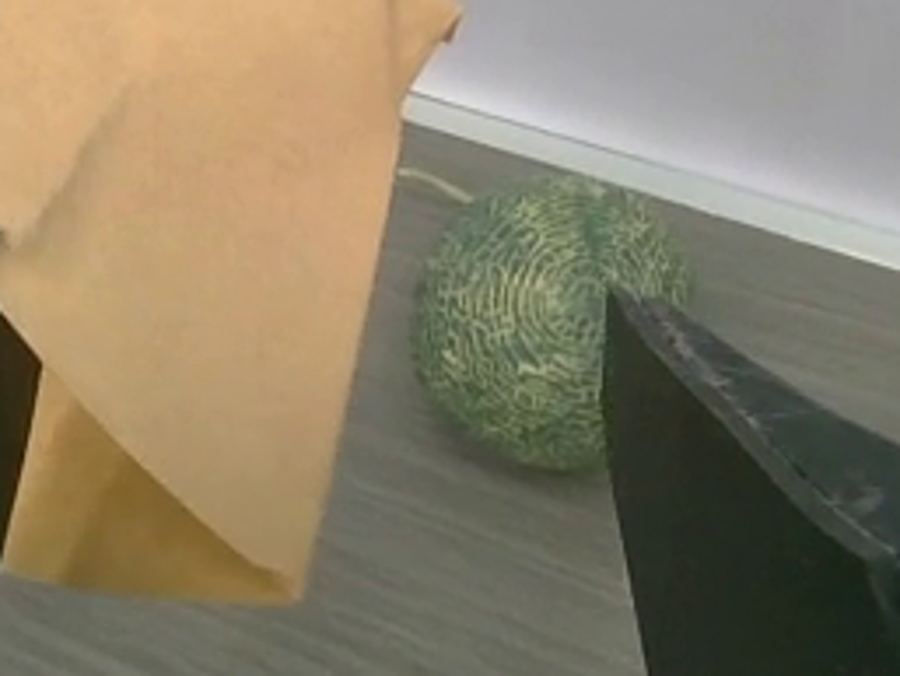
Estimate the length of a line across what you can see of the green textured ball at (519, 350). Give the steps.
Real size ≈ 11.4 cm
Opposite edges: (473, 440), (606, 186)
Size in pixels = √((606 - 473)² + (440 - 186)²) = 287 px
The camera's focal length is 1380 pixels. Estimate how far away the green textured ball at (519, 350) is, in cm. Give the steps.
Depth = focal length · real size / size in pixels = 1380 · 11.4 / 287 = 54.8 cm
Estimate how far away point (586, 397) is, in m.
0.520
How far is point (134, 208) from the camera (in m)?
0.147
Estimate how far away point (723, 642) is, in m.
0.104
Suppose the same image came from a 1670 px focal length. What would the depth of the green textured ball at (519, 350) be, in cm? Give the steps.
Depth = focal length · real size / size in pixels = 1670 · 11.4 / 287 = 66.3 cm
